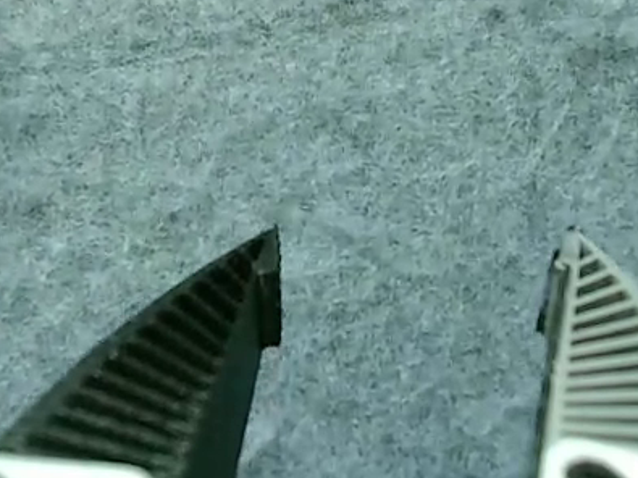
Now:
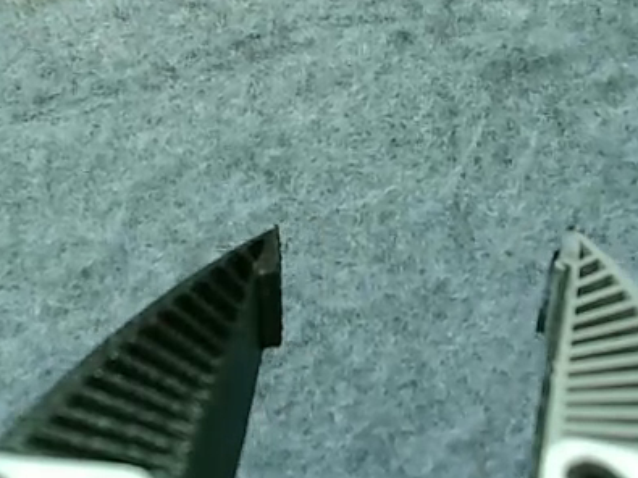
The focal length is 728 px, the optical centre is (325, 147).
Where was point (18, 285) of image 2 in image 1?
[108, 222]
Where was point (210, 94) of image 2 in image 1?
[302, 55]
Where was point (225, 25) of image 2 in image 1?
out of view
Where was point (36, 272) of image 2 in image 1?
[126, 211]
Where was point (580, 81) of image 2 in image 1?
out of view
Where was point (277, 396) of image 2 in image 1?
[347, 350]
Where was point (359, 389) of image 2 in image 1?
[426, 352]
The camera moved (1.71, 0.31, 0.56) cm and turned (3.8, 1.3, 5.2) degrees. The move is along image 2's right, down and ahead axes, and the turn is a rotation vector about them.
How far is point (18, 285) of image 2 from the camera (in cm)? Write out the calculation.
Same point in image 1: (108, 222)
Lens distortion: small
With the camera's turn undone = (108, 222) rotated by (-3.8, -1.3, -5.2) degrees = (98, 292)
Disparity in x = 98 − 18 = 80 px
Pixels from centre = 98 − 325 = -227 px
Depth = (focal length × move right − pixels from centre × move ahead) / disparity = (728 × 1.71 − (-227) × 0.56) / 80 = (1244.88 − (-127.12)) / 80 = 1372 / 80 = 17.1 cm
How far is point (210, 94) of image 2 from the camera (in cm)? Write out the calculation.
Same point in image 1: (302, 55)
Lens distortion: small
With the camera's turn undone = (302, 55) rotated by (-3.8, -1.3, -5.2) degrees = (280, 107)
Disparity in x = 280 − 210 = 70 px
Pixels from centre = 280 − 325 = -45 px
Depth = (focal length × move right − pixels from centre × move ahead) / disparity = (728 × 1.71 − (-45) × 0.56) / 70 = (1244.88 − (-25.2)) / 70 = 1270.08 / 70 = 18.1 cm
